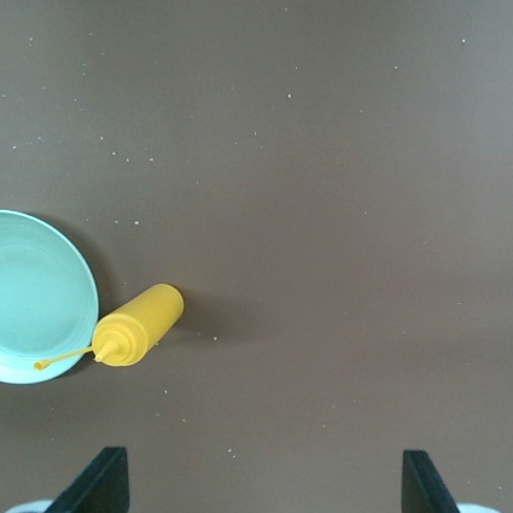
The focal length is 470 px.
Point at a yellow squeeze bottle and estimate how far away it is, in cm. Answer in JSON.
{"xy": [127, 333], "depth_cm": 39.1}
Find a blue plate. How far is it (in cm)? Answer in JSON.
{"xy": [6, 287], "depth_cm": 53.1}
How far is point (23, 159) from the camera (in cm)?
50.4
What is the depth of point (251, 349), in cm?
54.7
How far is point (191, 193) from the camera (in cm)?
51.0
